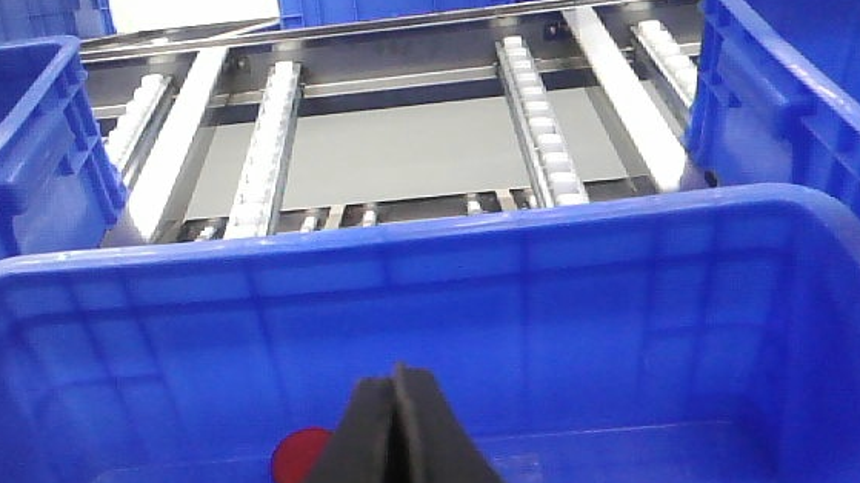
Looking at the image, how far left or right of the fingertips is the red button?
0.045 m to the left
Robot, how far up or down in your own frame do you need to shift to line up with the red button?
0.169 m down
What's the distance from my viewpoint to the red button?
0.378 m
